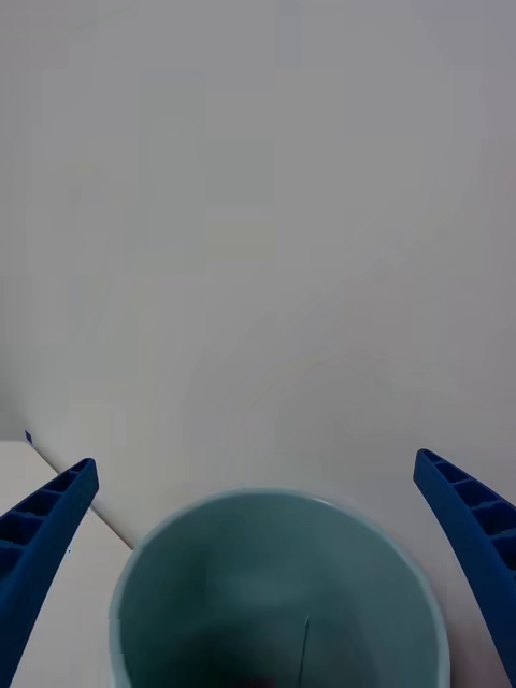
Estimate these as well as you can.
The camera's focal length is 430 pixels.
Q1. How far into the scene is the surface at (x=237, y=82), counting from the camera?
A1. 277 millimetres

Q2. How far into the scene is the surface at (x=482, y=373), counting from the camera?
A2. 210 millimetres

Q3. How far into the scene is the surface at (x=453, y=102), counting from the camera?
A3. 195 millimetres

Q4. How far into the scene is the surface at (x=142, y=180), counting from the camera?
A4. 366 millimetres

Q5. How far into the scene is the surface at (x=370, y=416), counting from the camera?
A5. 259 millimetres

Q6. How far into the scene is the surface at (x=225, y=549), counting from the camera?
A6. 292 millimetres

